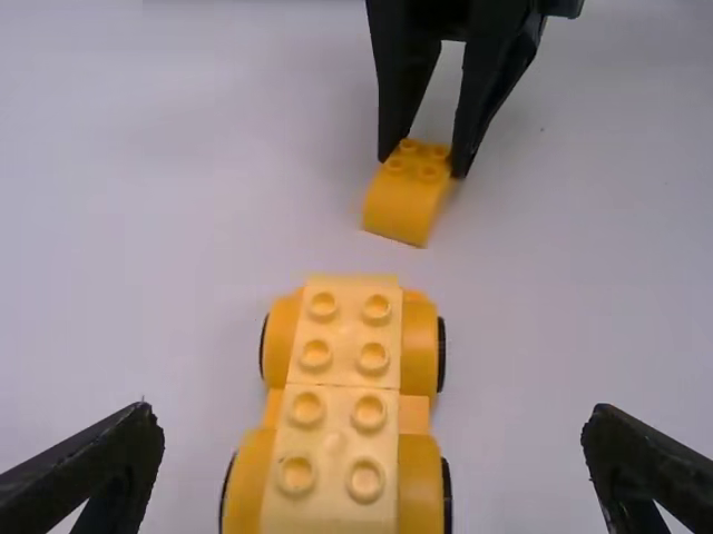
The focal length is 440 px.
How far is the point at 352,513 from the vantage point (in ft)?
0.328

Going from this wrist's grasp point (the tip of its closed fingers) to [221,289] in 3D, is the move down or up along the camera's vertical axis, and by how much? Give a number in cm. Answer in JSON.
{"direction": "up", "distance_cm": 2.6}

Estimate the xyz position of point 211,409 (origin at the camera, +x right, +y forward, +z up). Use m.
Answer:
(-0.056, 0.155, -0.050)

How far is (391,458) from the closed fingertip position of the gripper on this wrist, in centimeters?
1.8

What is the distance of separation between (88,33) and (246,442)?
1.260ft

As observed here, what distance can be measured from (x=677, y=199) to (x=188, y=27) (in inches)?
14.58

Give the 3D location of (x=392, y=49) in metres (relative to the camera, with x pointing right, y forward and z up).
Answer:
(0.012, 0.188, 0.097)

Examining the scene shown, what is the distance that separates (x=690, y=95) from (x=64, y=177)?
1.260 ft

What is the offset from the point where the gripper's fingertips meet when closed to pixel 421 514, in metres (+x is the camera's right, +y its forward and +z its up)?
(0.013, 0.010, -0.024)

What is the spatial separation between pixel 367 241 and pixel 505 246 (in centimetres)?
6.4

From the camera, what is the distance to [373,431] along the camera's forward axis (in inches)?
4.36

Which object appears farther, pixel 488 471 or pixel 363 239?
pixel 363 239

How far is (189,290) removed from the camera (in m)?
0.188

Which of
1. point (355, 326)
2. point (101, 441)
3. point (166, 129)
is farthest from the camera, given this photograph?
point (166, 129)

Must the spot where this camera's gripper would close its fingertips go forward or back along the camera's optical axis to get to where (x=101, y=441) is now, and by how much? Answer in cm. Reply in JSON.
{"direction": "back", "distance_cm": 2.0}

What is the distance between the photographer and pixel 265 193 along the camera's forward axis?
0.741ft

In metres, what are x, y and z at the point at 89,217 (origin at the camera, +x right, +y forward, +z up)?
(-0.139, 0.217, 0.027)

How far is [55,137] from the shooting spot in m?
0.260

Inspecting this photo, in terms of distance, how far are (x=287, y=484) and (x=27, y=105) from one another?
0.316m

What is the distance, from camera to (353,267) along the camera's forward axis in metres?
0.194

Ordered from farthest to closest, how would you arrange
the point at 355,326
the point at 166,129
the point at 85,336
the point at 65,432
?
1. the point at 166,129
2. the point at 85,336
3. the point at 65,432
4. the point at 355,326

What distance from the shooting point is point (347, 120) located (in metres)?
0.266

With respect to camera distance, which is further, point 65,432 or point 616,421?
point 65,432

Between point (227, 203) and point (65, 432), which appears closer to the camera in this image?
point (65, 432)

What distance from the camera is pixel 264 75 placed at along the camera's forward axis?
0.301 m

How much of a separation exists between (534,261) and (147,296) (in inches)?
6.71

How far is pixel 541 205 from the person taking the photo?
0.218 metres
